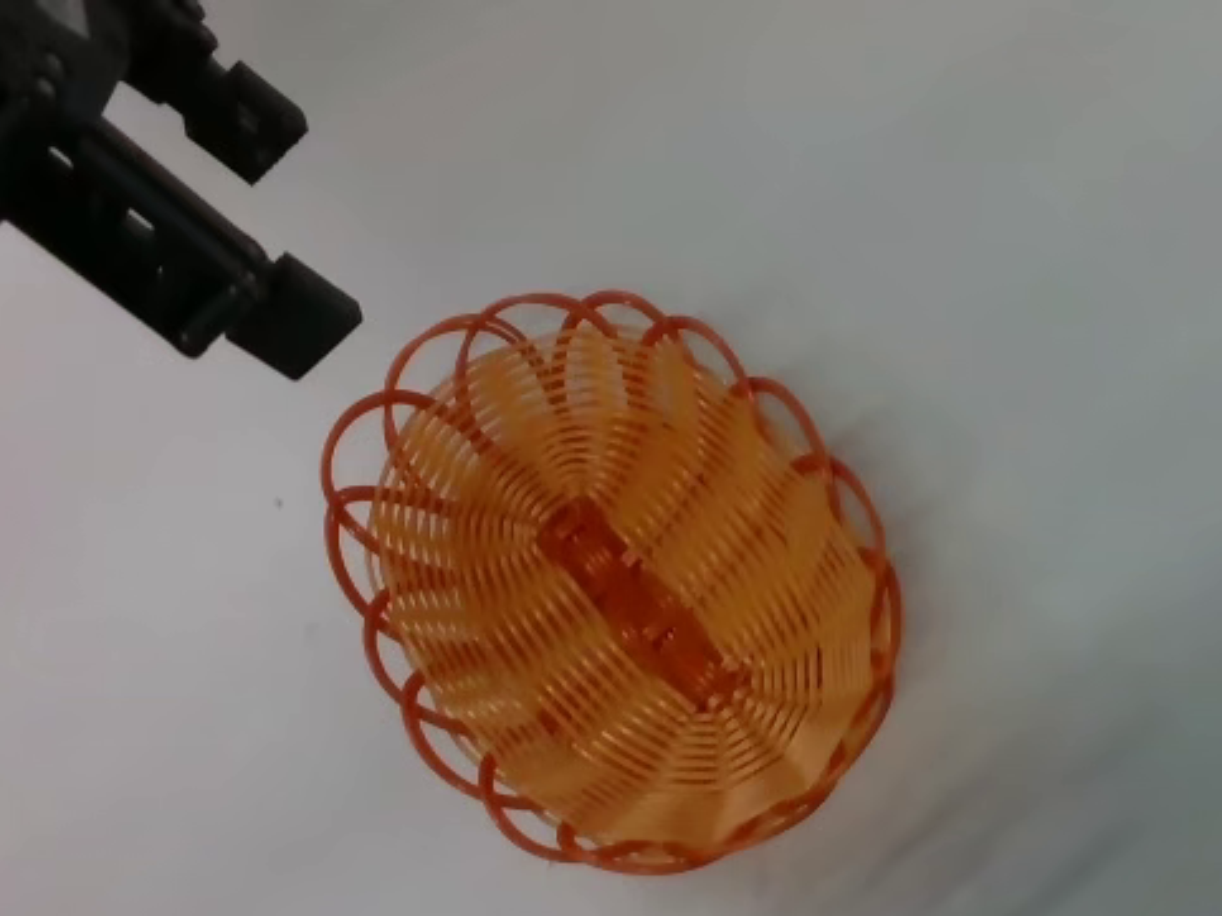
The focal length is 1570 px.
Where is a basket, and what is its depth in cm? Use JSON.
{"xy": [616, 611], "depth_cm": 34.3}
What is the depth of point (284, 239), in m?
0.410
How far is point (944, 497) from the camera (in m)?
0.360
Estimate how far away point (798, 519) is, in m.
0.346
